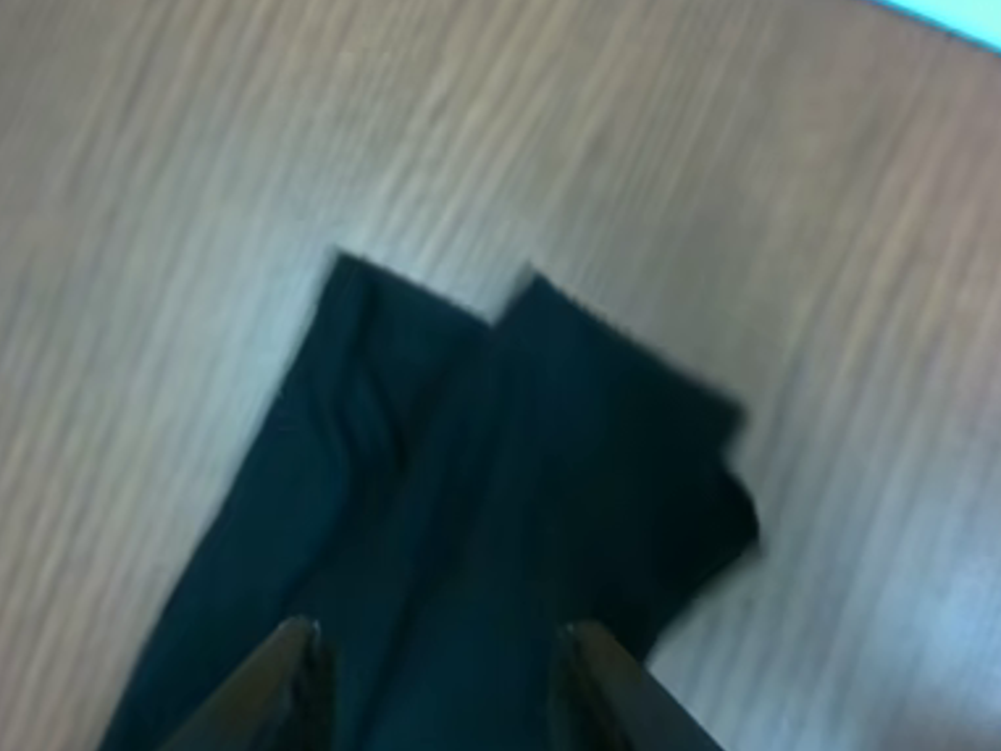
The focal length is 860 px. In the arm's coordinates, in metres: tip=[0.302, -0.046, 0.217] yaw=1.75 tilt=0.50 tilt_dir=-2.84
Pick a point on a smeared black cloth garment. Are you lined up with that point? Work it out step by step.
Smeared black cloth garment: at (484, 497)
Going straight down, the gripper lands at: (482, 484)
Offset right in the image ≈ 0.001 m
Offset up in the image ≈ -0.004 m
Image right, in the arm's axes = (cos(yaw), sin(yaw)) = (cos(1.75), sin(1.75)) = (-0.178, 0.984)
Image up, in the arm's axes = (-sin(yaw), cos(yaw)) = (-0.984, -0.178)
Move = offset right · image right + offset up · image up = 0.001 · (-0.178, 0.984) + (-0.004) · (-0.984, -0.178) = (0.004, 0.002) m
Target = tip + move = (0.302, -0.046) + (0.004, 0.002) = (0.306, -0.044) m
Distance to move = √(0.004² + 0.002²) = 0.004 m
Lined up (within 0.02 m)? 0.004 < 0.02, so yes
